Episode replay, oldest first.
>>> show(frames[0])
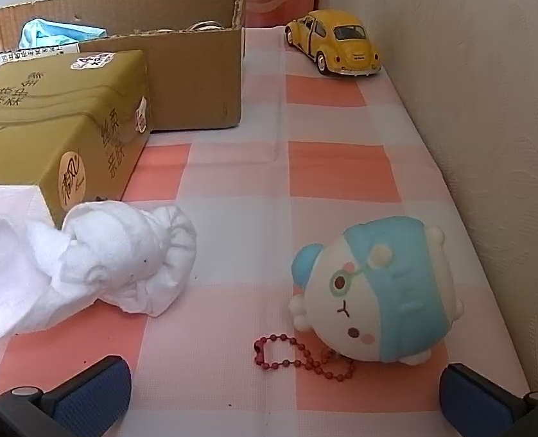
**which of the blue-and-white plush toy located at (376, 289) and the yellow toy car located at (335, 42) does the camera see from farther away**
The yellow toy car.

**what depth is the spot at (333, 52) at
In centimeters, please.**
35.6 cm.

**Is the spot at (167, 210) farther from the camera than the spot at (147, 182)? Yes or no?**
No.

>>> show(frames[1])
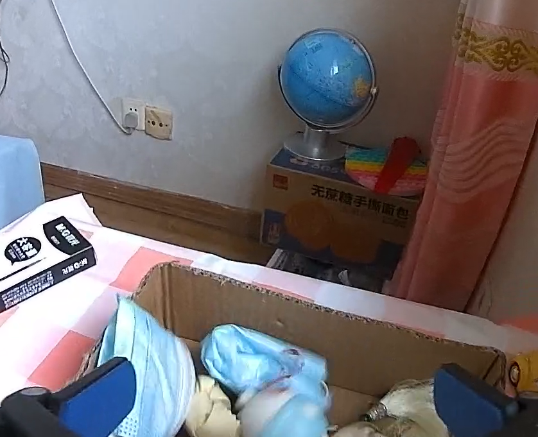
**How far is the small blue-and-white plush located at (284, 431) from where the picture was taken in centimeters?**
23.7 cm.

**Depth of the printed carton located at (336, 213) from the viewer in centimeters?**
100.8 cm.

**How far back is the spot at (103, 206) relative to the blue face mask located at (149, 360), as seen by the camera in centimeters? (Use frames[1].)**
123.4 cm.

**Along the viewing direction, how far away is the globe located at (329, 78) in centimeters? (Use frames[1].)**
92.4 cm.

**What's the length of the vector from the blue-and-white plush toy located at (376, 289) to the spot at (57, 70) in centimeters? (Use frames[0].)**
18.9 cm.

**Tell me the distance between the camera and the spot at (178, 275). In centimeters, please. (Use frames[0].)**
16.8 cm.

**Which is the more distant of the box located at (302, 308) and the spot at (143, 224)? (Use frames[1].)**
The spot at (143, 224).

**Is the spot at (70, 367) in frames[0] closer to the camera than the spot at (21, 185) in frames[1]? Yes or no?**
Yes.

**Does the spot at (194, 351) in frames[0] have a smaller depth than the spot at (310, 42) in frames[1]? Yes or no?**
Yes.

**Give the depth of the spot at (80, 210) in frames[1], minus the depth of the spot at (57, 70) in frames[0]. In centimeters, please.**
30.0 cm.

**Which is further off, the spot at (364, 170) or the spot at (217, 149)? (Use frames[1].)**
The spot at (217, 149).

